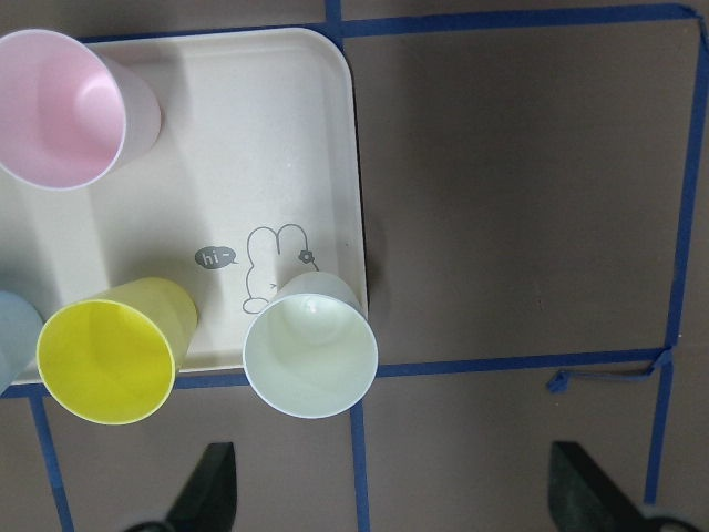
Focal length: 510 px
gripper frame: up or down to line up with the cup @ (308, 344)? down
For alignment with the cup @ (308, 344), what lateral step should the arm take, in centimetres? left: 5.0
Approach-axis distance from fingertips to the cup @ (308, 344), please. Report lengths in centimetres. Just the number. 21.5
